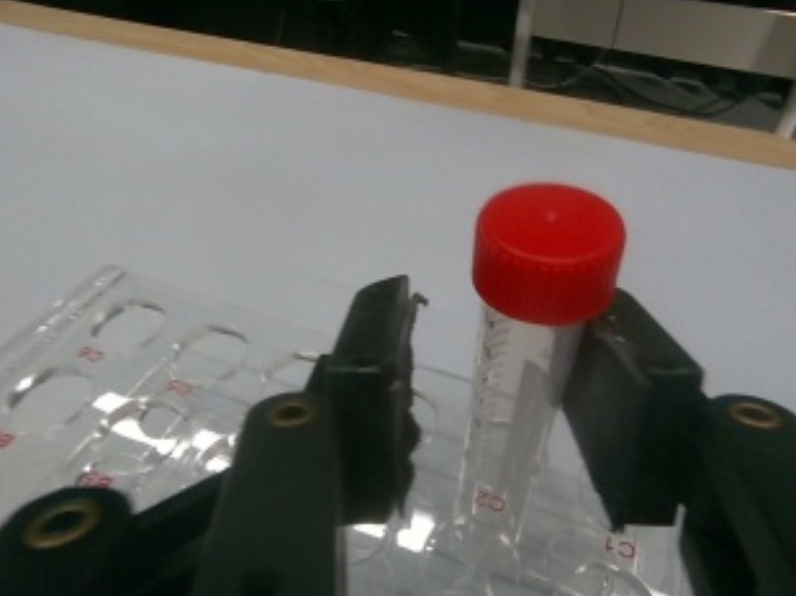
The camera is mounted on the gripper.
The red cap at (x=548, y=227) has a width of 0.017 metres.
